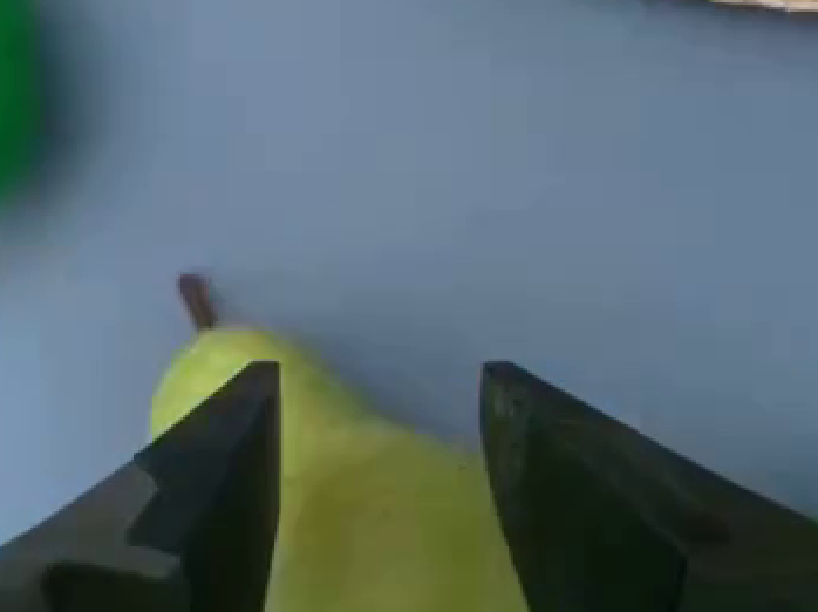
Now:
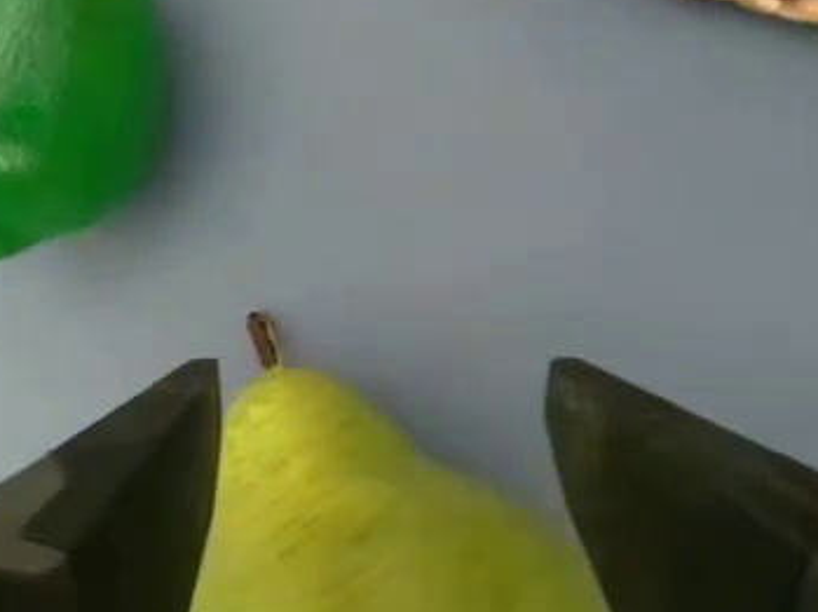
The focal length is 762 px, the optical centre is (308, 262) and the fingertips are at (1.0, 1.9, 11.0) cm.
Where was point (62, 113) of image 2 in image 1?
out of view
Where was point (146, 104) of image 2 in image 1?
[22, 88]
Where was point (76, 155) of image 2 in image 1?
out of view
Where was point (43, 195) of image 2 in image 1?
out of view
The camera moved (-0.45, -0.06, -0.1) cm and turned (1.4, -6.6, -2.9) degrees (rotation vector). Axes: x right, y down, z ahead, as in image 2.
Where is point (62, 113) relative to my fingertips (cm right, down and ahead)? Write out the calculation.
Match in image 1: out of view, so can't triangulate
Estimated depth ≈ 15.8 cm
Right of the camera = (x - centre x) * depth / focal length = (62 - 308) * 15.8 / 762 = -5.1 cm
Down from the camera = (y - centre y) * depth / focal length = (113 - 262) * 15.8 / 762 = -3.1 cm
From the fingertips = (right, down, depth) - fingertips = (-5.1, -3.1, 15.8) - (1.0, 1.9, 11.0) = (-6.1, -5.0, 4.8) cm
If I closed now, would that point be between the fingertips? no
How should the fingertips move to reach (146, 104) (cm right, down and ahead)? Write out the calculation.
Match in image 1: (22, 88)
Lens distortion: small, but there's too little parallax to triangulate reliably
Estimated depth ≈ 17.3 cm
Right of the camera = (x - centre x) * depth / focal length = (146 - 308) * 17.3 / 762 = -3.7 cm
Down from the camera = (y - centre y) * depth / focal length = (104 - 262) * 17.3 / 762 = -3.6 cm
From the fingertips = (right, down, depth) - fingertips = (-3.7, -3.6, 17.3) - (1.0, 1.9, 11.0) = (-4.7, -5.5, 6.3) cm
If I closed now, would that point be between the fingertips? no
